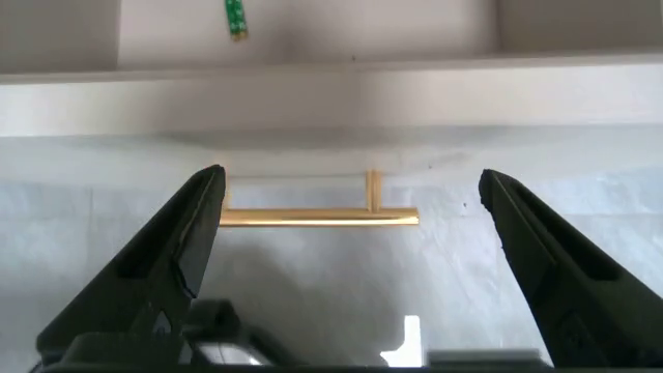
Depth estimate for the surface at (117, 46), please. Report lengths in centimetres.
31.7

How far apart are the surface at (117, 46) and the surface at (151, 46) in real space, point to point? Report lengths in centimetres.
3.0

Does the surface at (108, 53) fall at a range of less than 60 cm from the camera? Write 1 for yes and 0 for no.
1

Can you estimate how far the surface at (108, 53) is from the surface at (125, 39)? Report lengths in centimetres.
2.8

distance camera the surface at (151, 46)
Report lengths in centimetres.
32.3

